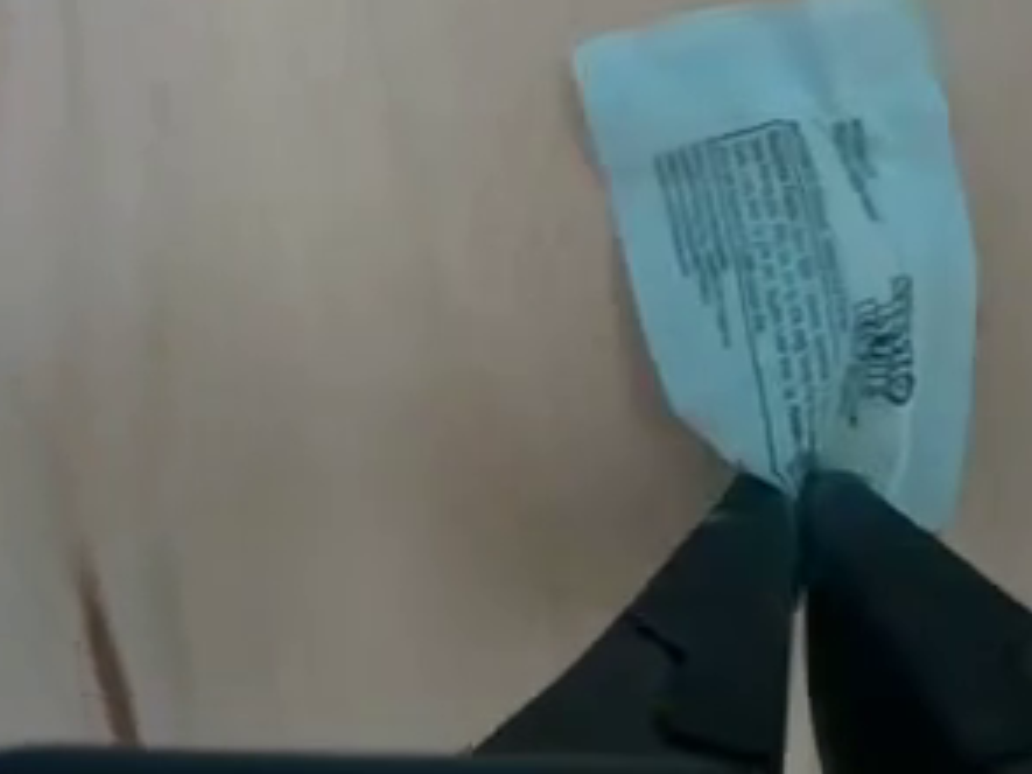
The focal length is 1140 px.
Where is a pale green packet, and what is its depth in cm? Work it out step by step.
Position in the image: (767, 120)
Opposite edges: (639, 309), (971, 236)
Size in pixels = √((971 − 639)² + (309 − 236)²) = 340 px
Real size ≈ 3.4 cm
Distance from the camera = focal length × real size / size in pixels = 1140 × 3.4 / 340 = 11.4 cm
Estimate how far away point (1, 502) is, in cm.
10.8
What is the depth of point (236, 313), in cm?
10.8
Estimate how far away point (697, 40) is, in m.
0.11
